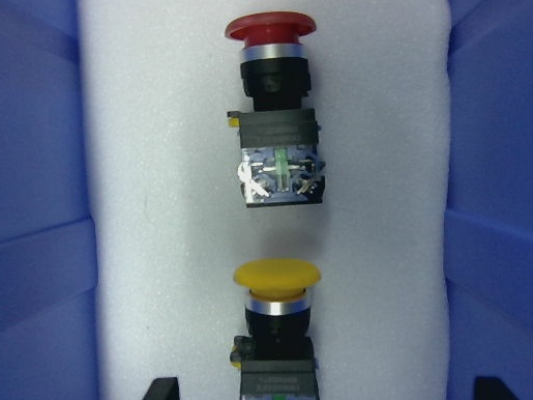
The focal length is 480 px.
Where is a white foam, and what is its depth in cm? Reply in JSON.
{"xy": [146, 171], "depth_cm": 23.0}
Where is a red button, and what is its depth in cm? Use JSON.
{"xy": [271, 110], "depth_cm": 19.8}
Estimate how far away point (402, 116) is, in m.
0.23
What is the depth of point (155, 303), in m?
0.24
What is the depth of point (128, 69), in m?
0.23
